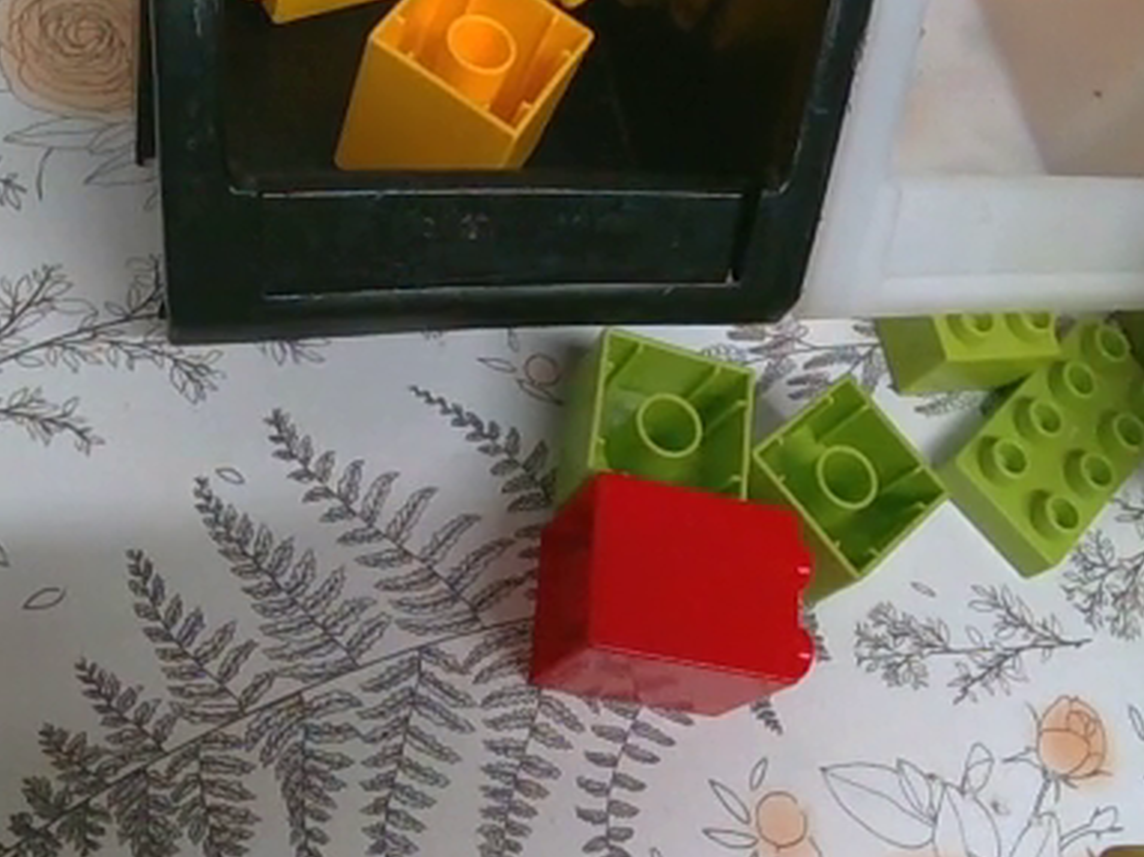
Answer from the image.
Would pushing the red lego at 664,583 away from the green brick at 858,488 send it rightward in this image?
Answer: No.
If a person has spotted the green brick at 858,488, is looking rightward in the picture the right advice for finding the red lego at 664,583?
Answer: No.
